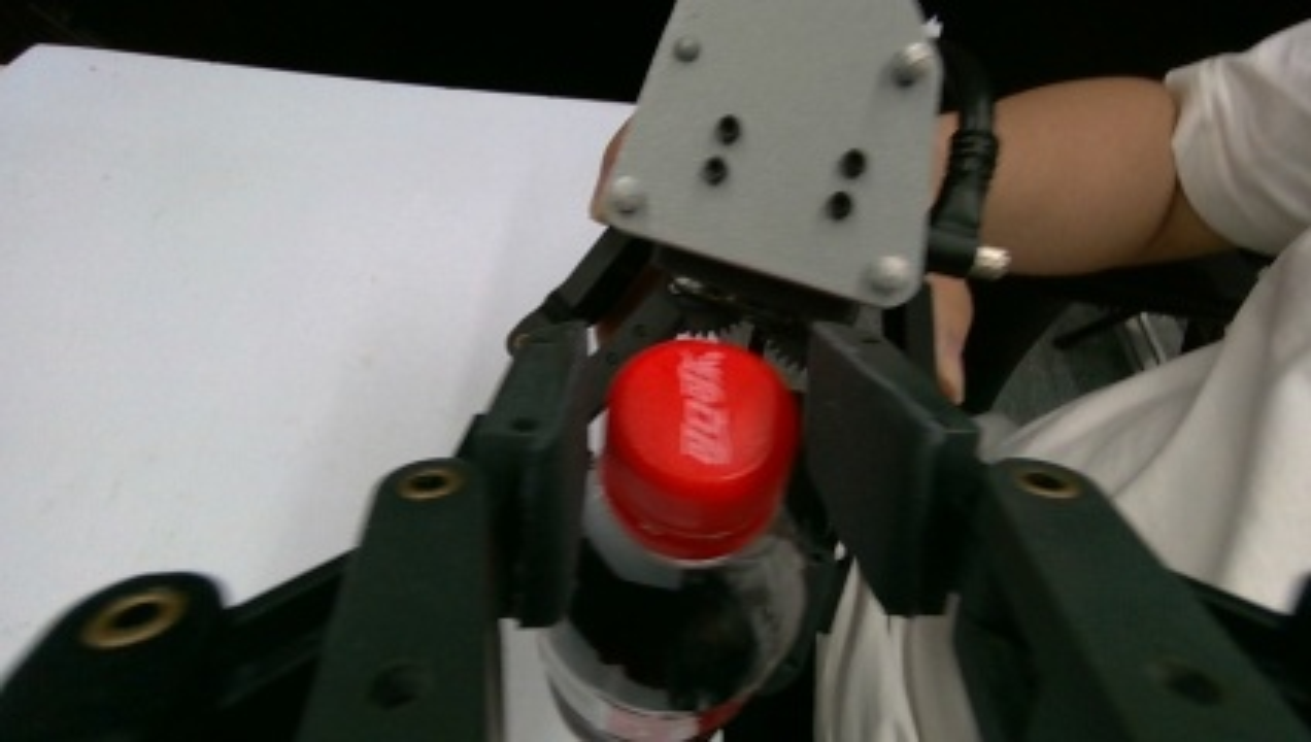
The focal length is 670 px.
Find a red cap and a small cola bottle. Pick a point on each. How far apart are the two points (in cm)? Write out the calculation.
Red cap: pixel (703, 406), depth ~ 9.8 cm
Small cola bottle: pixel (672, 638), depth ~ 11.9 cm
Gap in the image plane ~ 4.3 cm
Depth gap = 11.9 - 9.8 = 2.1 cm
Straight-line distance = sqrt(gap in the image plane**2 + depth gap**2) = sqrt(4.3**2 + 2.1**2) = 4.8 cm
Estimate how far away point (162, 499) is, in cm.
29.6
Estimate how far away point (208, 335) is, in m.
0.35
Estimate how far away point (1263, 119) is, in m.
0.29
